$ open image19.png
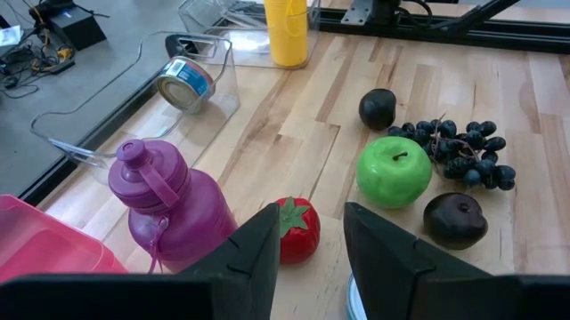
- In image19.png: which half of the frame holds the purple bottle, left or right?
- Left.
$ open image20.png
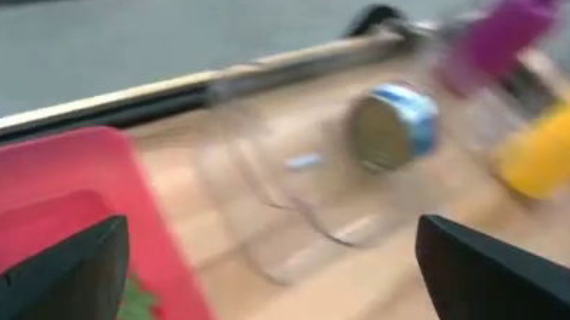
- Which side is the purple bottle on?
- Right.
